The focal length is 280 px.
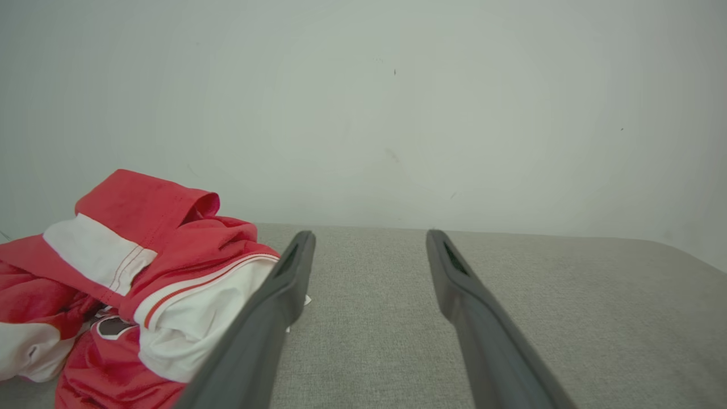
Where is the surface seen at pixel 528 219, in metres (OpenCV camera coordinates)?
(0.417, 0.056, 0.687)

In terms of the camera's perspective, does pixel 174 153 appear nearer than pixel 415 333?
No

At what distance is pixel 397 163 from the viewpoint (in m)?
0.592

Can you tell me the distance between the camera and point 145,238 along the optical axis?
8.53 inches

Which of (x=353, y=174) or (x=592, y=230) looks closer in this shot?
(x=353, y=174)

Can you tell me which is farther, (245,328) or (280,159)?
(280,159)

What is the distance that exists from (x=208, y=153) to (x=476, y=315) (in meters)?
0.589

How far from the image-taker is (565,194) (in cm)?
66.7

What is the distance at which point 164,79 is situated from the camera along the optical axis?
1.587ft

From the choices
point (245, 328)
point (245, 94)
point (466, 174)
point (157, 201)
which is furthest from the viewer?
point (466, 174)

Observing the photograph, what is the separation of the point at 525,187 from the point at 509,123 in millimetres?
165

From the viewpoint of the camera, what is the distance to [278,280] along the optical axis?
0.260 feet

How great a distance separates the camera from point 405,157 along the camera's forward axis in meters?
0.587

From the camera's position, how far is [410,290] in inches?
11.42

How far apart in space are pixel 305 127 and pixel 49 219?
590 millimetres

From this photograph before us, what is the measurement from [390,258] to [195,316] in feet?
0.732

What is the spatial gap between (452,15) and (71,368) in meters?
0.647

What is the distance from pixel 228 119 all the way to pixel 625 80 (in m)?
0.816

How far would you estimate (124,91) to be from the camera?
484 mm

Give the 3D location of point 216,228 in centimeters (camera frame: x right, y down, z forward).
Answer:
(-11.6, 2.5, 22.5)

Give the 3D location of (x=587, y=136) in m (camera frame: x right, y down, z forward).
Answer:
(0.509, -0.136, 0.608)

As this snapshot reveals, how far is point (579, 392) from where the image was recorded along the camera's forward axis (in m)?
0.205

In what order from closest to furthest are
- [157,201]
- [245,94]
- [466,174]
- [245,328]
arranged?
[245,328], [157,201], [245,94], [466,174]
